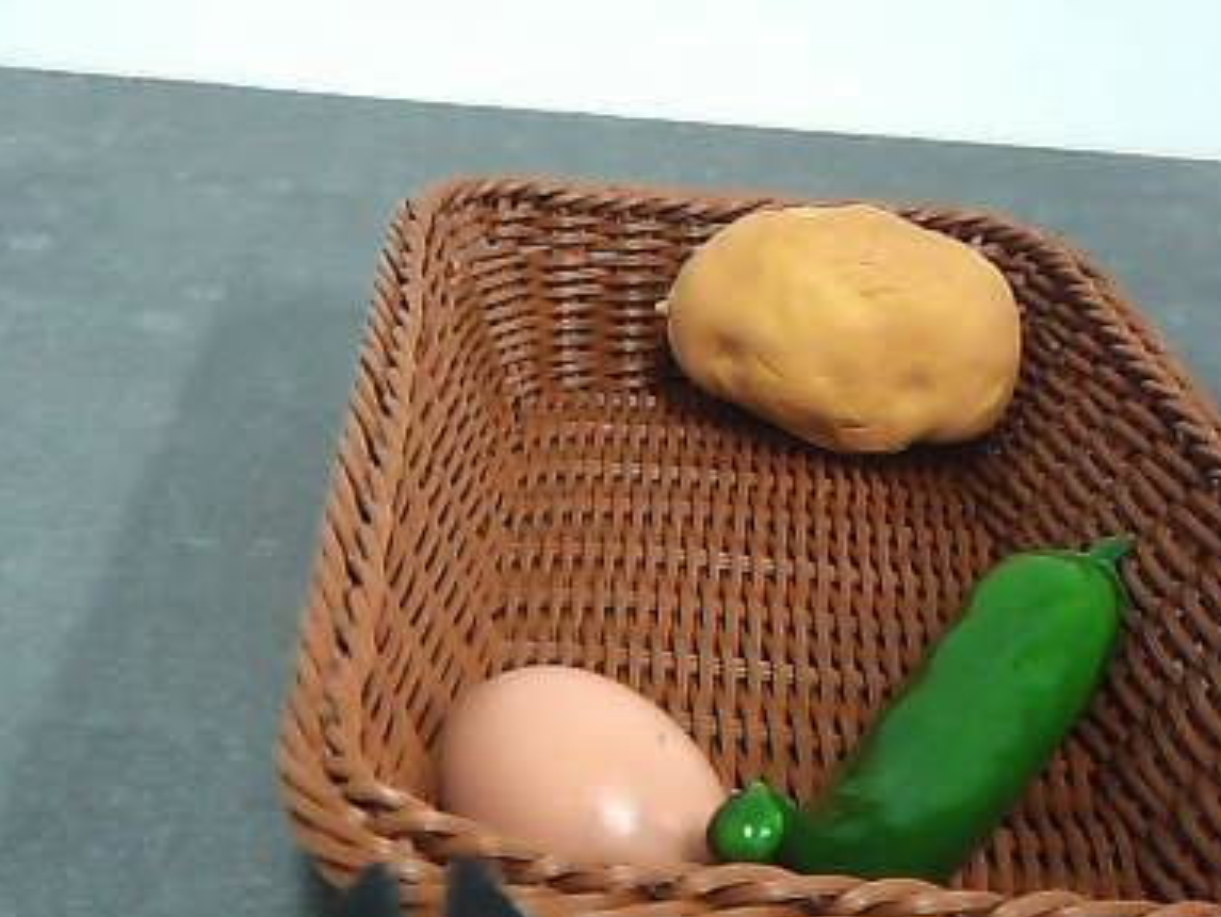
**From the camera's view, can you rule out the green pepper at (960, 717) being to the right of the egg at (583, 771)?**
no

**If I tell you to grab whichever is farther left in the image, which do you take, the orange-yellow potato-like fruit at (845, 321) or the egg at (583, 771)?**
the egg

